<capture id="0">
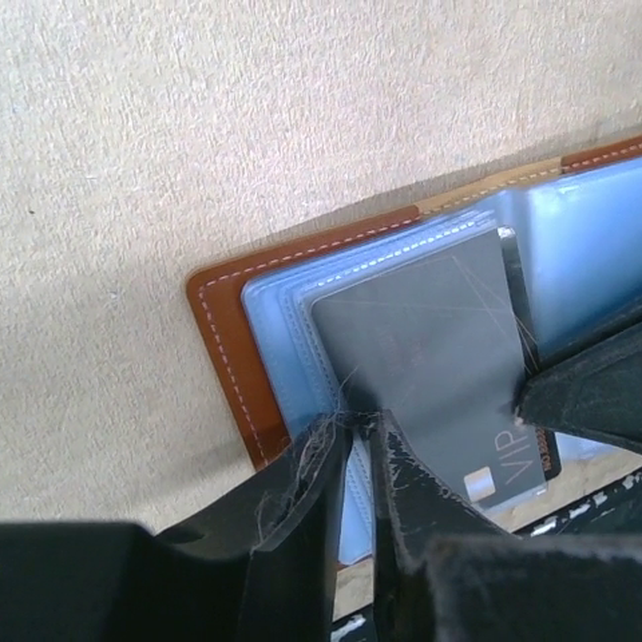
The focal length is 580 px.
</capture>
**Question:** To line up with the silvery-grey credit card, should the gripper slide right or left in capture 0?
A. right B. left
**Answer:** A

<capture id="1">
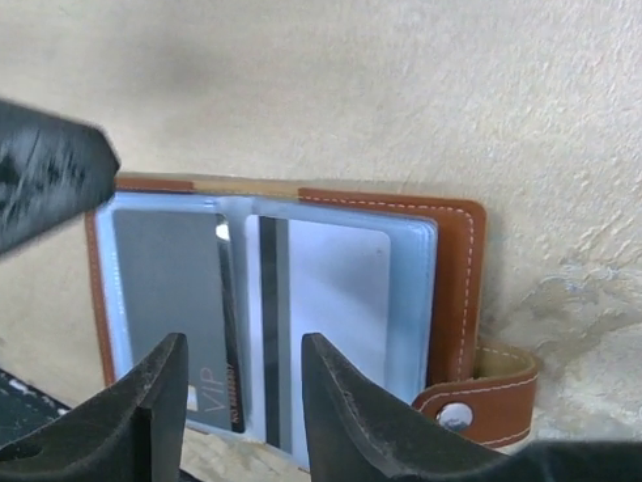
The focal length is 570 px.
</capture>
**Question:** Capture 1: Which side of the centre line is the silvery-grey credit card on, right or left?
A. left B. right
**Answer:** A

